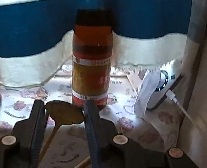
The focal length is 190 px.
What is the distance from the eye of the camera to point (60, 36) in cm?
23.8

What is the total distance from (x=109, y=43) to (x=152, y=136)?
174mm

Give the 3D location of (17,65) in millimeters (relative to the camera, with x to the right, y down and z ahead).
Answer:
(-102, -20, 204)

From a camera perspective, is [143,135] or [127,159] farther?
[143,135]

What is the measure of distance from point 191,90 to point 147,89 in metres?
0.077

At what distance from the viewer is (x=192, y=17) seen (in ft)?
0.783

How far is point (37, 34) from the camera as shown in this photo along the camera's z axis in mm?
197

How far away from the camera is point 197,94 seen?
0.900 feet

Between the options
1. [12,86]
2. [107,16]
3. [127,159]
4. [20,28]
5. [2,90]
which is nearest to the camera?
[127,159]

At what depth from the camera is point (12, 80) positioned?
0.213 m

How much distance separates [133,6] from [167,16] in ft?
0.221

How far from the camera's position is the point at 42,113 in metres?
0.106

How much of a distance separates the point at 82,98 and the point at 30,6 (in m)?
0.166

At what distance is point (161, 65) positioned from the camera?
29.6 centimetres

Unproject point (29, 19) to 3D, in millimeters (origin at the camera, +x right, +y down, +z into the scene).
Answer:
(-81, -71, 184)

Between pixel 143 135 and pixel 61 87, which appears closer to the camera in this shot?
pixel 143 135

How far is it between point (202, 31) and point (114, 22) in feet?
0.434

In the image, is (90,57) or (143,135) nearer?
(90,57)

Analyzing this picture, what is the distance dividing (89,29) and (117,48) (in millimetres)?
51

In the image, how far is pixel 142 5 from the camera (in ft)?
0.759

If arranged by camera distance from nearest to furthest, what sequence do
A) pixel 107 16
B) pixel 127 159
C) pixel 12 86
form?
1. pixel 127 159
2. pixel 12 86
3. pixel 107 16

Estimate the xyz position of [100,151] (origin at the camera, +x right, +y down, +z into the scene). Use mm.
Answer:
(0, 31, 82)

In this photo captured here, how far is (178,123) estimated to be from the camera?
31.8 cm
